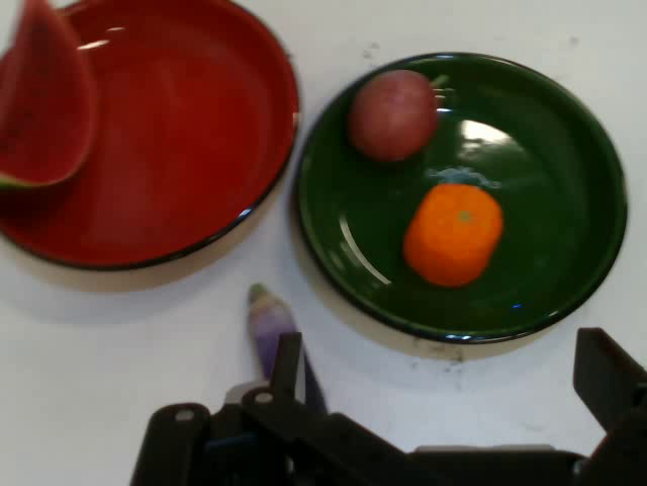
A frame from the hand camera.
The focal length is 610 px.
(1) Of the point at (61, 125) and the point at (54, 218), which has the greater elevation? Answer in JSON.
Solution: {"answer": "point at (61, 125)"}
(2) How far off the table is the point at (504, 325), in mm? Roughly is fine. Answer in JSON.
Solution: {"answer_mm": 21}
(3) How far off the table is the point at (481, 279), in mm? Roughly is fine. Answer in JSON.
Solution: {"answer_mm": 0}
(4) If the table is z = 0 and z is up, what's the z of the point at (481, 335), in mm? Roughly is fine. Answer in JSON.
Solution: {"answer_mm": 28}
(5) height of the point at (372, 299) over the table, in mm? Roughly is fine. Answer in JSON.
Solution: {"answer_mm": 26}
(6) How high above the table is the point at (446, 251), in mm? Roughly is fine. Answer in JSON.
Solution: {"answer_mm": 43}
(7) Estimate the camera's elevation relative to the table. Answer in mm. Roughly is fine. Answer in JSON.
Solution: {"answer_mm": 401}
